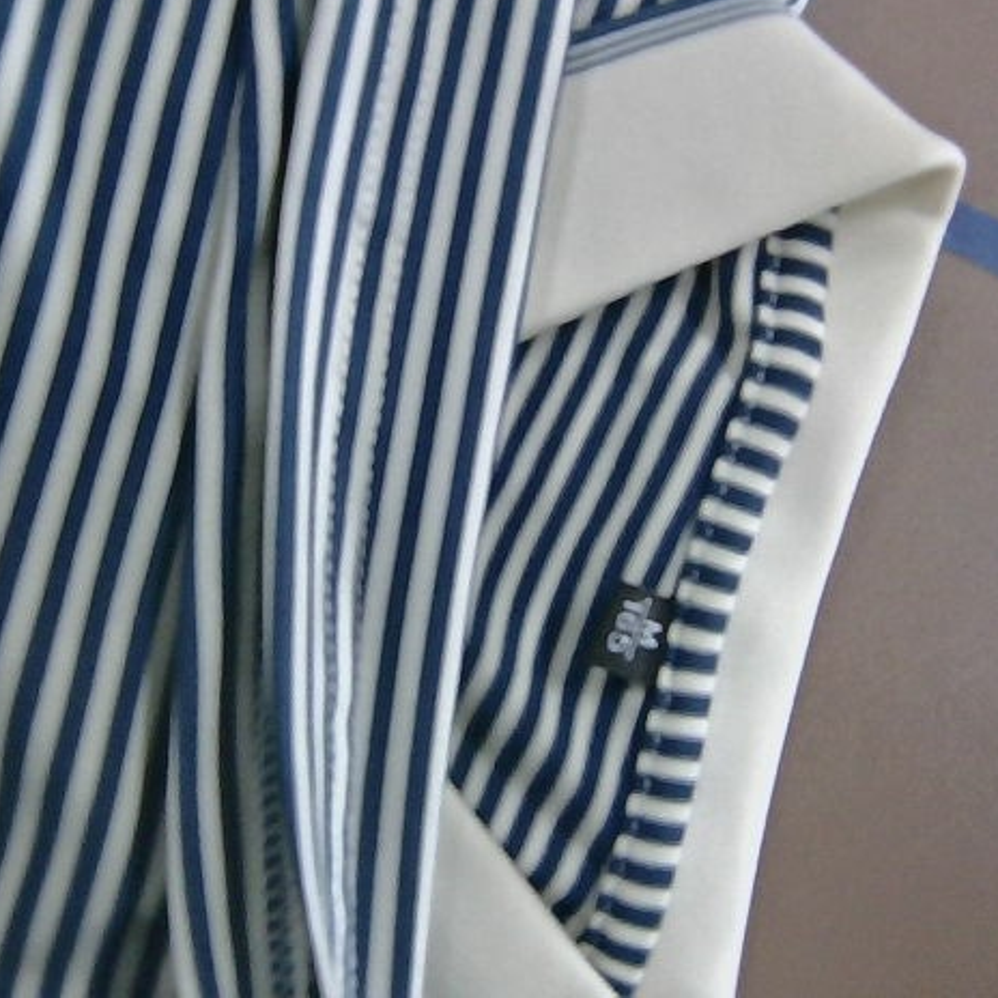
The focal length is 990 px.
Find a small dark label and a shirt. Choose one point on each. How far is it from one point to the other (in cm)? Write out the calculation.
Small dark label: at (633, 637), depth ≈ 15.4 cm
Shirt: at (282, 364), depth ≈ 13.3 cm
Gap across the image ≈ 6.5 cm
Depth gap = 15.4 - 13.3 = 2.1 cm
Total distance = sqrt(gap across the image^2 + depth gap^2) = sqrt(6.5^2 + 2.1^2) = 6.8 cm
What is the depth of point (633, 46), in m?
0.155
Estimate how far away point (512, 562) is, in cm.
15.5
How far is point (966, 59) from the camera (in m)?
0.183
